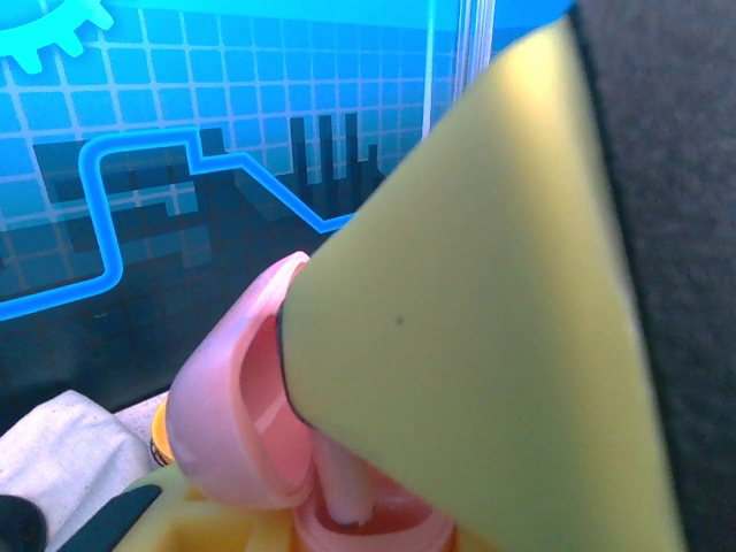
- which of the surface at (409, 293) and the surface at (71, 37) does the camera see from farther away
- The surface at (71, 37)
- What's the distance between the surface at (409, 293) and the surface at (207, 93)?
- Approximately 506 millimeters
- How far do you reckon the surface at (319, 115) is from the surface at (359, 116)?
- Approximately 67 millimeters
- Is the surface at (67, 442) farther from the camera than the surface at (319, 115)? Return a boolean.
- False
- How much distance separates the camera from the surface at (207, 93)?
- Approximately 469 millimeters
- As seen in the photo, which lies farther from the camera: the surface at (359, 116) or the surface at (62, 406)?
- The surface at (359, 116)
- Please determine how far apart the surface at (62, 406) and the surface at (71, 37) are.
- Approximately 339 millimeters
